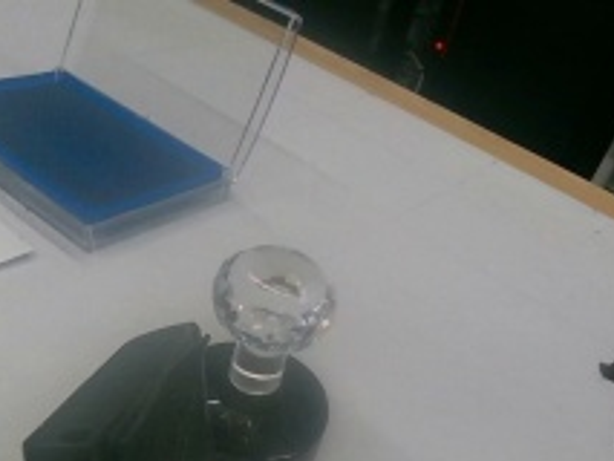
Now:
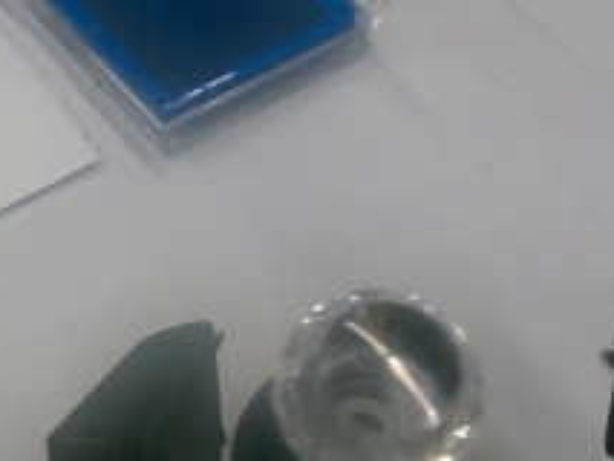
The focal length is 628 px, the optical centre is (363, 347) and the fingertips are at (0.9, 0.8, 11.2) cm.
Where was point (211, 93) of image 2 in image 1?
[123, 209]
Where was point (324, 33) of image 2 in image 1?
[201, 179]
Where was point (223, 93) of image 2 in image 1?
[132, 210]
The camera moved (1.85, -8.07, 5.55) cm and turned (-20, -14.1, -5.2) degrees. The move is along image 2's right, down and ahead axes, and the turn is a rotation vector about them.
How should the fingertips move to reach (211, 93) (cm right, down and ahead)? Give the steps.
In image 1: (123, 209)
Lens distortion: small
Without the rotation = (123, 209) rotated by (20, 14.1, 5.2) degrees = (291, -51)
Parallax in y = -51 - 93 = -144 px
Pixels from centre = -51 - 347 = -398 px
Depth = (focal length * move down - pixels from centre * move ahead) / parallax = (628 * (-8.07) - (-398) * 5.55) / (-144) = (-5067.96 - (-2208.9)) / (-144) = -2859.06 / (-144) = 19.9 cm
Right of the camera = (x - centre x) * depth / focal length = (211 - 363) * 19.9 / 628 = -4.8 cm
Down from the camera = (y - centre y) * depth / focal length = (93 - 347) * 19.9 / 628 = -8.0 cm
From the fingertips = (right, down, depth) - fingertips = (-4.8, -8.0, 19.9) - (0.9, 0.8, 11.2) = (-5.7, -8.8, 8.7) cm
Between the fingers? no
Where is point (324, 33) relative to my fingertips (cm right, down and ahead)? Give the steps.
In image 1: (201, 179)
Lens distortion: small
Without the rotation = (201, 179) rotated by (20, 14.1, 5.2) degrees = (375, -92)
Parallax in y = -92 - 33 = -125 px
Pixels from centre = -92 - 347 = -439 px
Depth = (focal length * move down - pixels from centre * move ahead) / parallax = (628 * (-8.07) - (-439) * 5.55) / (-125) = (-5067.96 - (-2436.45)) / (-125) = -2631.51 / (-125) = 21.1 cm
Right of the camera = (x - centre x) * depth / focal length = (324 - 363) * 21.1 / 628 = -1.3 cm
Down from the camera = (y - centre y) * depth / focal length = (33 - 347) * 21.1 / 628 = -10.6 cm
From the fingertips = (right, down, depth) - fingertips = (-1.3, -10.6, 21.1) - (0.9, 0.8, 11.2) = (-2.2, -11.4, 9.9) cm
Between the fingers? no
